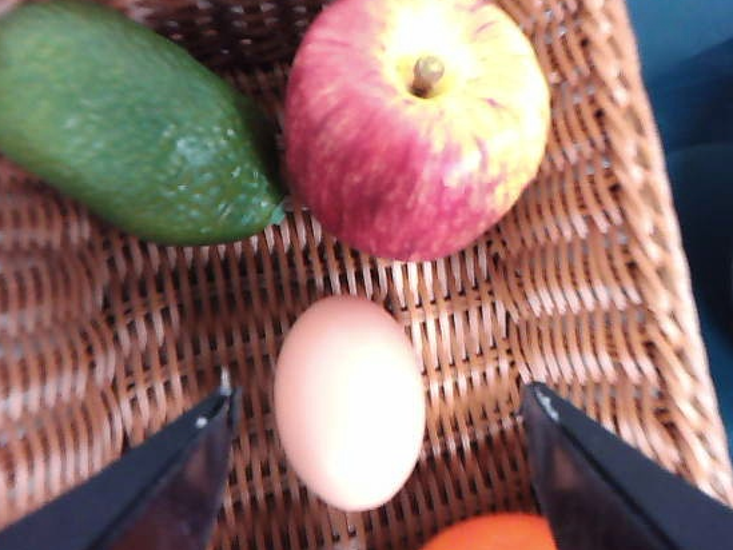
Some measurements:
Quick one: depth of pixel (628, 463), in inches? about 3.6 in
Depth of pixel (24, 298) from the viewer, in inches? about 6.7 in
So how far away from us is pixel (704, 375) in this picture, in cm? about 16.3 cm
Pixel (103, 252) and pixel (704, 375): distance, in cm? about 18.2 cm
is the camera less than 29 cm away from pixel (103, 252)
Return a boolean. true
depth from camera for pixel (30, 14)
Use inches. about 5.7 in
